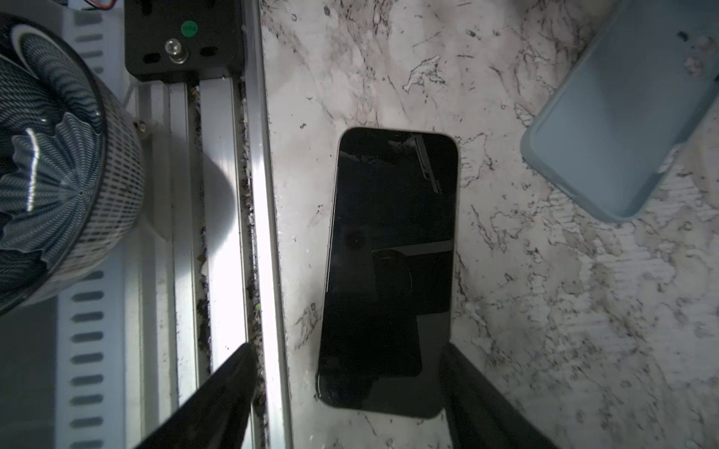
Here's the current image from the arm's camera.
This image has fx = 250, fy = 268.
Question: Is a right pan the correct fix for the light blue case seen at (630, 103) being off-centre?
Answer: yes

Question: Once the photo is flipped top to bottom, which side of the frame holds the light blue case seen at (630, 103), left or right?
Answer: right

